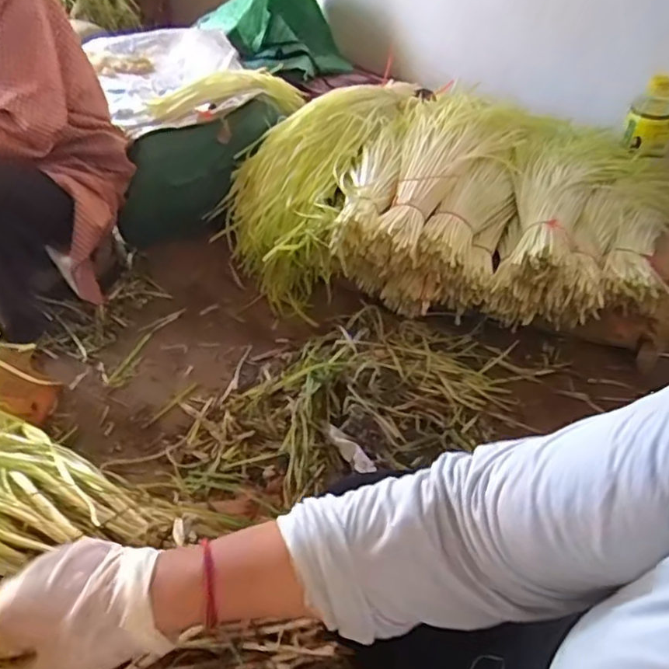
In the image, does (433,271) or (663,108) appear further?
(663,108)

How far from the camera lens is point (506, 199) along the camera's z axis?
1.174 m

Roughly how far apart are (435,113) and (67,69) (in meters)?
0.729

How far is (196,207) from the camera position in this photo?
135.7 cm

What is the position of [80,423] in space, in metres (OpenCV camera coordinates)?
(-0.448, 0.158, 1.057)

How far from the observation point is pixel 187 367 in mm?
1145

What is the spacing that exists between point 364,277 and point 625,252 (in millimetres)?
460

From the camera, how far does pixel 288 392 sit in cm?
105.0

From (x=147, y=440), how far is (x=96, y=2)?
70.66 inches

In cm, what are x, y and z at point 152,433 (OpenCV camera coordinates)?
(-31.2, 17.1, 103.0)

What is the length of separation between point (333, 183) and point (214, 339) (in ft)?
1.278

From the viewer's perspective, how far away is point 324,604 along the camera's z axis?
0.369m

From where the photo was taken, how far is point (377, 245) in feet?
3.410

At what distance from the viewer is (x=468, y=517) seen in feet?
1.180

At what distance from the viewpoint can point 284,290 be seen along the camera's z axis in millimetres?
1255

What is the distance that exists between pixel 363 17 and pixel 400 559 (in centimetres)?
189.7

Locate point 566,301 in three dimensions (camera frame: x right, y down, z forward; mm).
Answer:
(381, -53, 992)

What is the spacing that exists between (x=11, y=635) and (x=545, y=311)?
903 mm

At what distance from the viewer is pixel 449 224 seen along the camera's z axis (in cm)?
107.1

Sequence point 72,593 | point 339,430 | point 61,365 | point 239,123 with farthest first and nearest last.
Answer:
point 239,123 > point 61,365 > point 339,430 > point 72,593

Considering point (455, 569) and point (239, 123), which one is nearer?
point (455, 569)

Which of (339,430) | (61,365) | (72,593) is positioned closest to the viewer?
(72,593)
